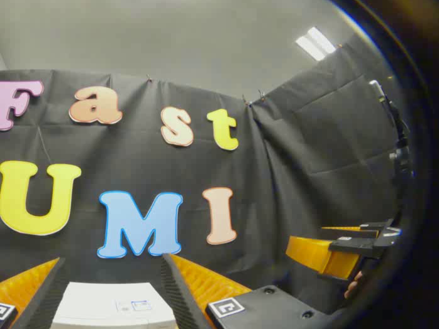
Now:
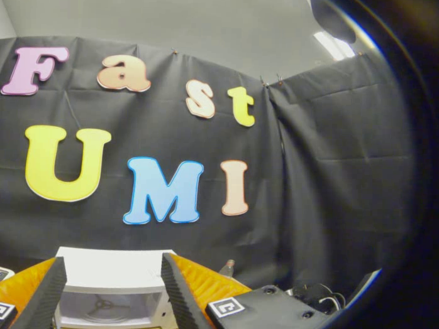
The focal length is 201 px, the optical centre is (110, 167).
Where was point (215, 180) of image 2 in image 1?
[197, 210]
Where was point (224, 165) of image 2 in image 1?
[206, 193]
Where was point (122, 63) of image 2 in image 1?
[94, 95]
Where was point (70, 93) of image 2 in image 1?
[43, 128]
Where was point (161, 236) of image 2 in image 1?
[140, 269]
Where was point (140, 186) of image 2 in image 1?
[113, 220]
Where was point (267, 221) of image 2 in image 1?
[260, 246]
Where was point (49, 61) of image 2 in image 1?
[24, 95]
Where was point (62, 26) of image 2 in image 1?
[48, 58]
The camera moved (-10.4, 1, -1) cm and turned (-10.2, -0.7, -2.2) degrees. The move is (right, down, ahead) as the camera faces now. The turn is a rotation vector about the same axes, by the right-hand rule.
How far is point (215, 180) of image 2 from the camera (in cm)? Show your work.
Same point in image 1: (197, 210)
Lens distortion: too large to triangulate
Depth ~ 85.9 cm
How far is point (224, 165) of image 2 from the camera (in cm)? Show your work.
Same point in image 1: (206, 193)
Lens distortion: too large to triangulate
Depth ~ 87.0 cm
